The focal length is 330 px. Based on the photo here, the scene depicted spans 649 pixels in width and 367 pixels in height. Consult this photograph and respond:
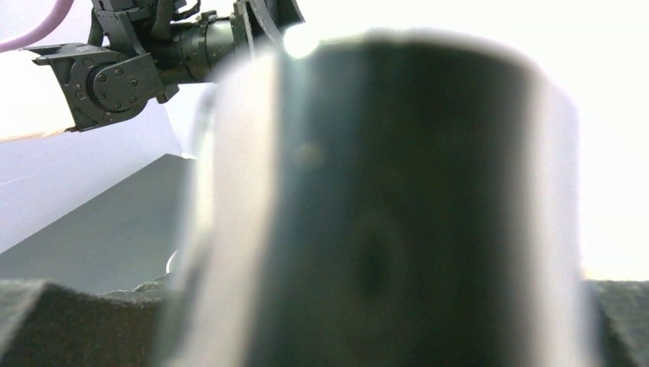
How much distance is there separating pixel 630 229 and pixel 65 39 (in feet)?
3.202

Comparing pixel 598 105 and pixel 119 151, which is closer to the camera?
pixel 598 105

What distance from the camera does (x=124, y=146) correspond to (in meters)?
0.730

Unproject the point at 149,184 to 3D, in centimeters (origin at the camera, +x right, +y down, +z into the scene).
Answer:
(-36.2, -0.9, 65.9)

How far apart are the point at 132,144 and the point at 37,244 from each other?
28.6cm

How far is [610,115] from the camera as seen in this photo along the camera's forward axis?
421 mm

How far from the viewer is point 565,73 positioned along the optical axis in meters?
0.421

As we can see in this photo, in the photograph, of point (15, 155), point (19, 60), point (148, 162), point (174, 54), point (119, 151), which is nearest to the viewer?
point (19, 60)

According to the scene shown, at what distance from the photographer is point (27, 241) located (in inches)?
21.31

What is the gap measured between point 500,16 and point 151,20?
40.3cm

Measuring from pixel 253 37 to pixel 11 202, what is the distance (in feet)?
1.973

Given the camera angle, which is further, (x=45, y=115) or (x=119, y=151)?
(x=119, y=151)

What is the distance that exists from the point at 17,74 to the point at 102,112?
0.054 m

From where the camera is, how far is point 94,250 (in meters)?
0.519

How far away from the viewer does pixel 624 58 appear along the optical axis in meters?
0.388

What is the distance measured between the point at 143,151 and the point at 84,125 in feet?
1.861

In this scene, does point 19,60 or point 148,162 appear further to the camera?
point 148,162

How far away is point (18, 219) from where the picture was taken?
0.584 metres

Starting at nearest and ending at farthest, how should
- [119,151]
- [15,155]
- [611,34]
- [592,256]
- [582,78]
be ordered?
[611,34], [582,78], [592,256], [15,155], [119,151]

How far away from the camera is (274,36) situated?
0.844 ft

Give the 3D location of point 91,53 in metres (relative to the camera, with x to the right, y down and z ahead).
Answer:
(-0.181, -0.103, 0.249)

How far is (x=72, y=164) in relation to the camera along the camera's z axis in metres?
0.642

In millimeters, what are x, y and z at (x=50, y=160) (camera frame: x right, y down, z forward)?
(-520, -52, 607)
